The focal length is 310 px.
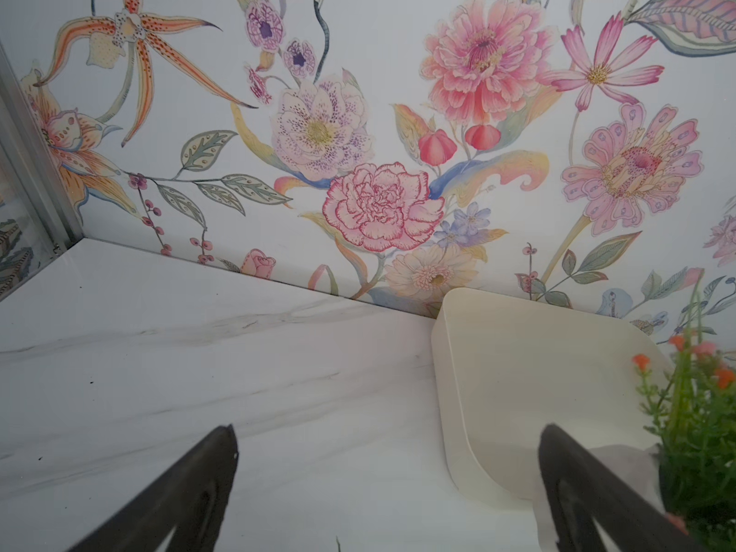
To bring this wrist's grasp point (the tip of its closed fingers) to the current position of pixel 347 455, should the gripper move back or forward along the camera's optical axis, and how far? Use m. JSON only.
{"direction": "forward", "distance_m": 0.245}

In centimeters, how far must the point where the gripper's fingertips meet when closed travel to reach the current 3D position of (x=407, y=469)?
29.0

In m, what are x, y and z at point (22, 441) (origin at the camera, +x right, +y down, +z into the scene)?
(-0.306, 0.138, 0.301)

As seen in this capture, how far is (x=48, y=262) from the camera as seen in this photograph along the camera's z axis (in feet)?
1.575

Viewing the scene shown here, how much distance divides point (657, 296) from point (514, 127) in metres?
0.355

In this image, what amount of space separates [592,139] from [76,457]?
1.940ft

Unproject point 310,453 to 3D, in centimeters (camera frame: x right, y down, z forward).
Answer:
(-5.9, 17.5, 33.5)

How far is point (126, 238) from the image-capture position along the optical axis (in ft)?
1.623

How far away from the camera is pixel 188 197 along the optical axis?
1.440 feet

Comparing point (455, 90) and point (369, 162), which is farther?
point (369, 162)

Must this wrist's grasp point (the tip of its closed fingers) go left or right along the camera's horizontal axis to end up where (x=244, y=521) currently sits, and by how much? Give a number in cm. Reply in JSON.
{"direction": "left", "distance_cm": 11.5}

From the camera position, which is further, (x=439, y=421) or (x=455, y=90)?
(x=439, y=421)

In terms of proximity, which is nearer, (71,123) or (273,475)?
(273,475)

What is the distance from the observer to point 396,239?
43.8cm

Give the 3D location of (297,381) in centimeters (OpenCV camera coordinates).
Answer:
(-8.4, 12.0, 38.7)

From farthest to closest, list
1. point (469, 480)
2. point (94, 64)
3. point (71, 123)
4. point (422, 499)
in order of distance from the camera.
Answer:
1. point (71, 123)
2. point (94, 64)
3. point (422, 499)
4. point (469, 480)

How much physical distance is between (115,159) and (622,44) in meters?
0.585

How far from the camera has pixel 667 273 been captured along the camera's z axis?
0.419 metres

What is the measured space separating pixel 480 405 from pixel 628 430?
9.02 inches

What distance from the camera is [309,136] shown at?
36.6cm

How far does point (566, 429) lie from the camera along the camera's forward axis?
0.406m

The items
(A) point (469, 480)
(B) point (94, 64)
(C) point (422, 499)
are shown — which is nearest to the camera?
(A) point (469, 480)

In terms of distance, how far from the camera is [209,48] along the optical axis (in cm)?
32.5

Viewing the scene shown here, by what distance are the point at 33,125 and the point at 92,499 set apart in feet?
1.311

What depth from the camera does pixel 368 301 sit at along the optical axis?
52.4cm

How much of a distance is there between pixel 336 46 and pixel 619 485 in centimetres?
36.4

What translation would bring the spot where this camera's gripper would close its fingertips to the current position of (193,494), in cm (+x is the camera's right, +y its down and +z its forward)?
(-4.9, 0.2, -1.6)
